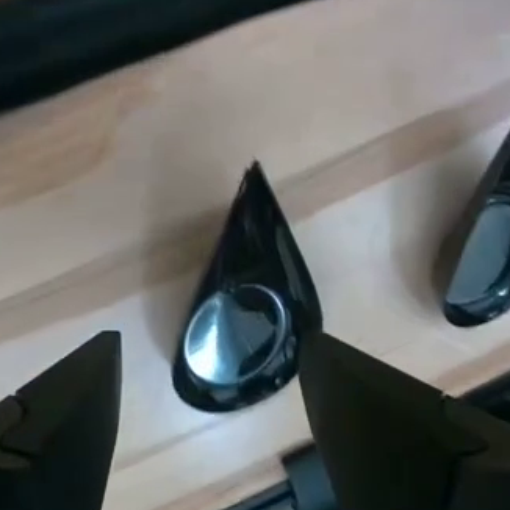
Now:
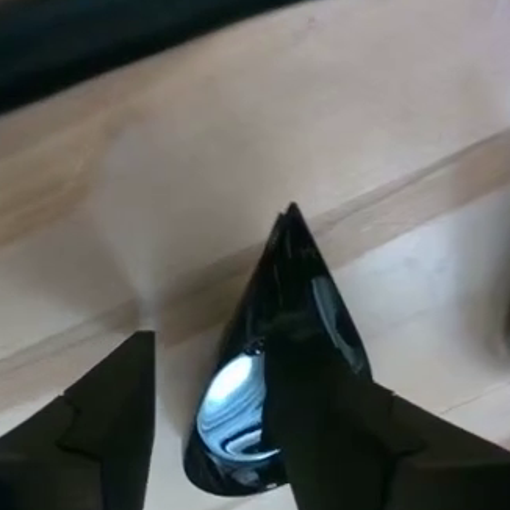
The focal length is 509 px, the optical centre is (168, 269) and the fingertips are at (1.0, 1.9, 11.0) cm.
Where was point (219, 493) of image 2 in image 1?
[202, 408]
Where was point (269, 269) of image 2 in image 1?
[238, 224]
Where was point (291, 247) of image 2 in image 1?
[257, 205]
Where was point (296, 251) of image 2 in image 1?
[261, 208]
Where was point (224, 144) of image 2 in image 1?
[211, 119]
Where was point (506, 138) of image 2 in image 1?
[423, 123]
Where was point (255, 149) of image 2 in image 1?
[234, 124]
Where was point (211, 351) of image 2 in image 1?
[195, 289]
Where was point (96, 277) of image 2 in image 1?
[108, 222]
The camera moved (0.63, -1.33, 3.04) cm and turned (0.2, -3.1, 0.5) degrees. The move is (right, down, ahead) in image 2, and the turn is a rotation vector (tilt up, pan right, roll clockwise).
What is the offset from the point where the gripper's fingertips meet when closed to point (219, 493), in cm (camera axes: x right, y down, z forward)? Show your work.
In image 1: (202, 408)
Lens distortion: small
Without the rotation = (202, 408) rotated by (-0.2, 3.1, -0.5) degrees = (231, 410)
Disparity in y = 410 − 493 = -83 px
Pixels from centre = 410 − 269 = 141 px
Depth = (focal length × move down − pixels from centre × move ahead) ÷ disparity = (509 × (-1.33) − 141 × 3.04) ÷ (-83) = (-676.97 − 428.64) ÷ (-83) = -1105.61 ÷ (-83) = 13.3 cm
Right of the camera = (x − centre x) × depth ÷ focal length = (219 − 168) × 13.3 ÷ 509 = 1.3 cm
Down from the camera = (y − centre y) × depth ÷ focal length = (493 − 269) × 13.3 ÷ 509 = 5.9 cm
From the fingertips = (right, down, depth) − fingertips = (1.3, 5.9, 13.3) − (1.0, 1.9, 11.0) = (0.3, 4.0, 2.3) cm
Between the fingers? no
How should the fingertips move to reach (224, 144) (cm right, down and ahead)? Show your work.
In image 1: (211, 119)
Lens distortion: small
Without the rotation = (211, 119) rotated by (-0.2, 3.1, -0.5) degrees = (238, 120)
Disparity in y = 120 − 144 = -24 px
Pixels from centre = 120 − 269 = -149 px
Depth = (focal length × move down − pixels from centre × move ahead) ÷ disparity = (509 × (-1.33) − (-149) × 3.04) ÷ (-24) = (-676.97 − (-452.96)) ÷ (-24) = -224.01 ÷ (-24) = 9.3 cm
Right of the camera = (x − centre x) × depth ÷ focal length = (224 − 168) × 9.3 ÷ 509 = 1.0 cm
Down from the camera = (y − centre y) × depth ÷ focal length = (144 − 269) × 9.3 ÷ 509 = -2.3 cm
From the fingertips = (right, down, depth) − fingertips = (1.0, -2.3, 9.3) − (1.0, 1.9, 11.0) = (0.0, -4.2, -1.7) cm
Between the fingers? no
